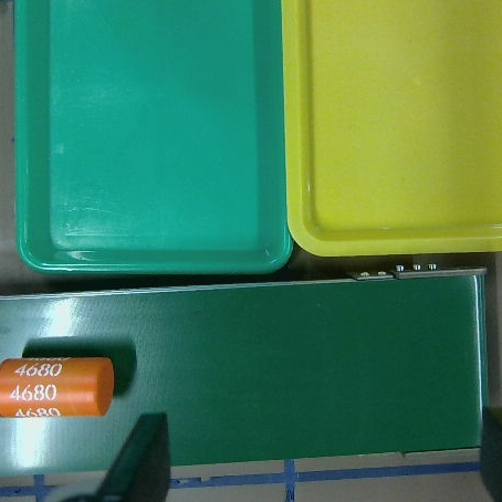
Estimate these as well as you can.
Forward gap along the gripper's axis between gripper tips and the cylinder at pixel (31, 386)?
A: 4.7 inches
B: 9.5 inches
C: 19.3 inches
D: 39.3 inches

B

Forward gap along the gripper's axis between gripper tips and the green tray at pixel (149, 71)?
A: 6.7 inches
B: 13.8 inches

B

Forward gap along the gripper's axis between gripper tips and the yellow tray at pixel (427, 75)?
A: 14.2 inches
B: 7.8 inches
C: 26.0 inches
D: 47.6 inches

A

what's the in-plane offset to the green tray at pixel (149, 71) from the tool tip's line
A: 5.6 inches right and 7.3 inches up
B: 5.6 inches left and 7.3 inches down
C: 5.6 inches right and 7.3 inches down
D: 5.6 inches left and 7.3 inches up

D

Could you tell me the side and height adjustment to line the gripper up with the yellow tray at pixel (427, 75)?
A: 5.1 inches right and 7.3 inches down
B: 5.1 inches right and 7.3 inches up
C: 5.1 inches left and 7.3 inches up
D: 5.1 inches left and 7.3 inches down

B

Does the end effector need a leftward or rightward shift to align with the cylinder at pixel (31, 386)?
A: left
B: right

A

